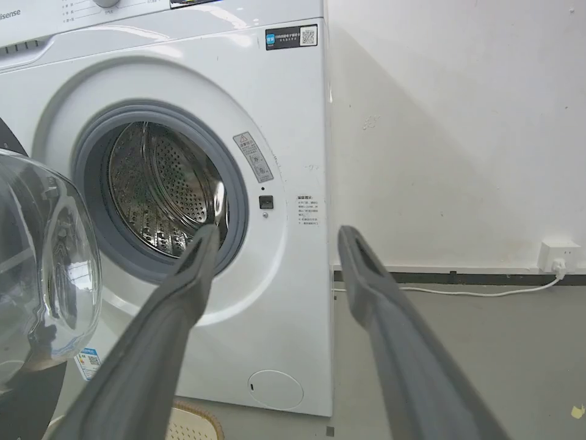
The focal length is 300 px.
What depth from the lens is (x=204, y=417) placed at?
49.4cm

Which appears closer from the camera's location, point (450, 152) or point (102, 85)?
point (102, 85)

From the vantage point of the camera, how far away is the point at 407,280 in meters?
1.050

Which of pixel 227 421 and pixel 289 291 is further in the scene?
pixel 227 421

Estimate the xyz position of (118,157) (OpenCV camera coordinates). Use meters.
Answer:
(-0.356, -0.127, 0.580)

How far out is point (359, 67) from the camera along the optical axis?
0.844 m

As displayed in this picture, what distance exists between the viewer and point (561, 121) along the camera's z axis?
2.711ft

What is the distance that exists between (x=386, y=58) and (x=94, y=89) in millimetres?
724

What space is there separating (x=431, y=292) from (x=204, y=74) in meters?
0.946

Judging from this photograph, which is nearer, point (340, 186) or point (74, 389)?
point (74, 389)

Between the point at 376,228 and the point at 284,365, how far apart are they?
57.7 centimetres

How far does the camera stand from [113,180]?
592 mm

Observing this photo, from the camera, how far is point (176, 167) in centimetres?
81.3

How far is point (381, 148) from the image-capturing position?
3.000ft

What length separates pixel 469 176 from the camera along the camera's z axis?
910 mm

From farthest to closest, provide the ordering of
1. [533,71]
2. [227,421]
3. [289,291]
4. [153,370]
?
1. [533,71]
2. [227,421]
3. [289,291]
4. [153,370]

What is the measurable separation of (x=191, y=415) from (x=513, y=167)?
101.8 cm

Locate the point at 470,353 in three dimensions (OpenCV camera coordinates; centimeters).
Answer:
(44.3, 33.4, 77.2)

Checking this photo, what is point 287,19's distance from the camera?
36.2 cm

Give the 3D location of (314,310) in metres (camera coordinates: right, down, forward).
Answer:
(0.035, 0.153, 0.513)

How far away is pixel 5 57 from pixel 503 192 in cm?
121.4

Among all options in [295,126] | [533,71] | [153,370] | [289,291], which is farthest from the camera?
[533,71]

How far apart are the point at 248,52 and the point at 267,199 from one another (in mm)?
207
